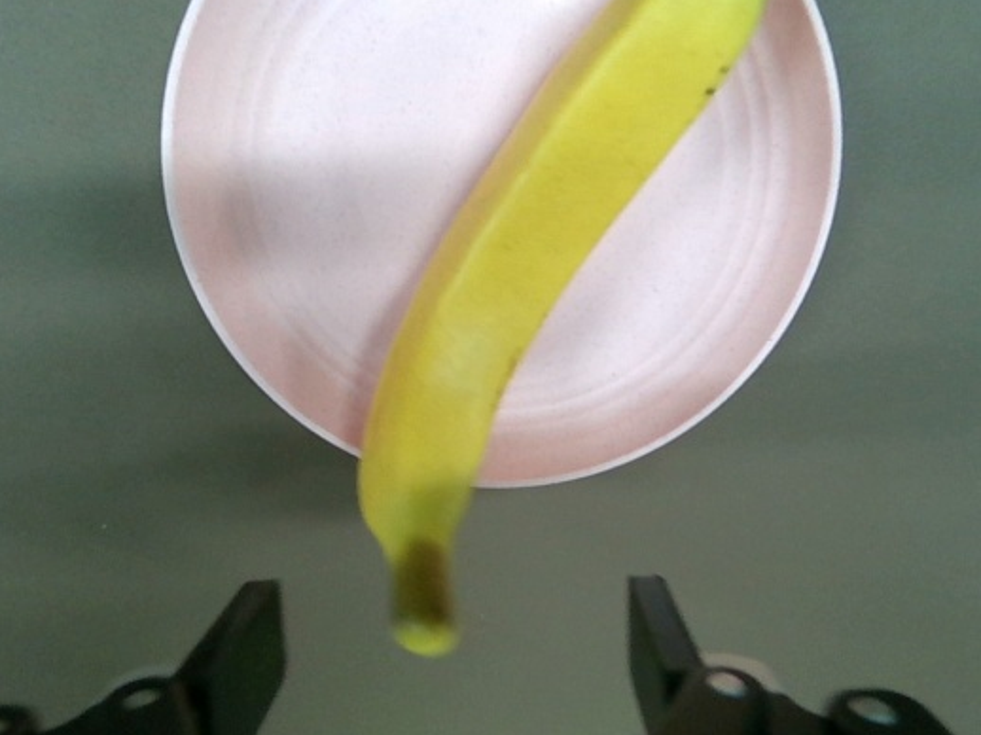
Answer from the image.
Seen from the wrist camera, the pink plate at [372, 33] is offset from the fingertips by 2.7 centimetres to the left.
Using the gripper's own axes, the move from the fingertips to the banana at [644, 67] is 4.7 centimetres to the right, 12.7 centimetres up and 3.7 centimetres forward.
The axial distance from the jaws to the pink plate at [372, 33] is 6.4 centimetres.
